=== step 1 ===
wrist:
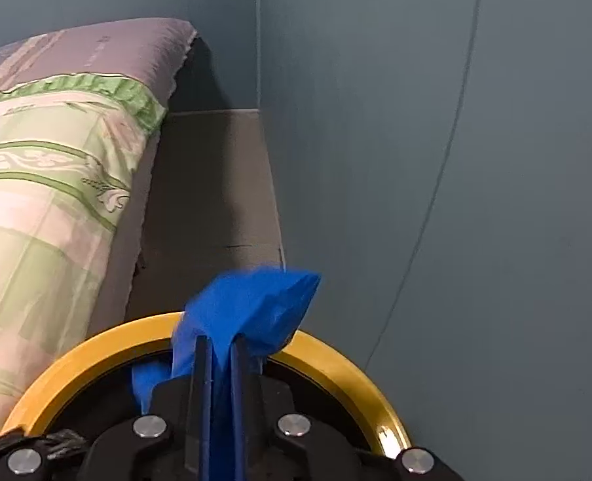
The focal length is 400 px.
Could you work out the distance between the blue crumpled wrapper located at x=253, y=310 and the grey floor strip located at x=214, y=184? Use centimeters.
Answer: 126
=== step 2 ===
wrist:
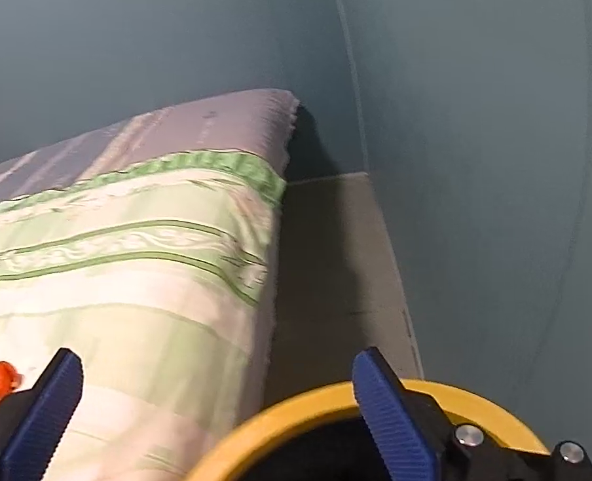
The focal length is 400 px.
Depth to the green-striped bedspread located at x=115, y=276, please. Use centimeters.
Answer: 51
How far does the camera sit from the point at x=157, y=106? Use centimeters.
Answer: 169
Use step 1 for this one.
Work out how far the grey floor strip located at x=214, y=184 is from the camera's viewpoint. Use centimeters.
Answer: 134
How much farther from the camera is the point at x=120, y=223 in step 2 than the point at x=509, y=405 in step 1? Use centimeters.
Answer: 45
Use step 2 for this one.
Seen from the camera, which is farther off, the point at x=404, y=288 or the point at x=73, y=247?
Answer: point at x=404, y=288
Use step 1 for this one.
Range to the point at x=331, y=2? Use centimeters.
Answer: 48
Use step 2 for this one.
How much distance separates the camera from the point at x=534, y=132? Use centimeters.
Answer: 29
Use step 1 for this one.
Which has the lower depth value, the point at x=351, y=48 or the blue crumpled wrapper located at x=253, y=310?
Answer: blue crumpled wrapper located at x=253, y=310
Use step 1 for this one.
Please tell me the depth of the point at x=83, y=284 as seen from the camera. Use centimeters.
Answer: 41
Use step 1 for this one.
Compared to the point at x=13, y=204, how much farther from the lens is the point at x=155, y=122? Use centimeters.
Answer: 41
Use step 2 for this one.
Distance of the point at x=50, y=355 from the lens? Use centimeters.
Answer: 40
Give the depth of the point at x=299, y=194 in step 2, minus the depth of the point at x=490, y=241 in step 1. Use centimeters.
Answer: 157
